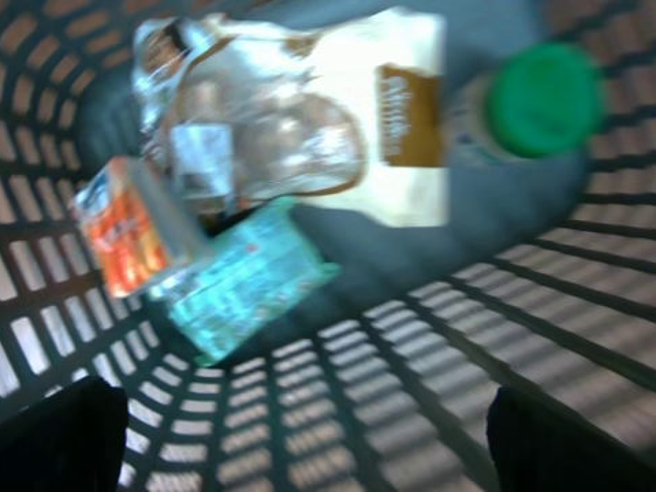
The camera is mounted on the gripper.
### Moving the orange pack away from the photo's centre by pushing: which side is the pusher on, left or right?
right

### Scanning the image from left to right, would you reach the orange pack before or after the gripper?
before

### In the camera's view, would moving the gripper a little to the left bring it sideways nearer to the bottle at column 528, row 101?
no

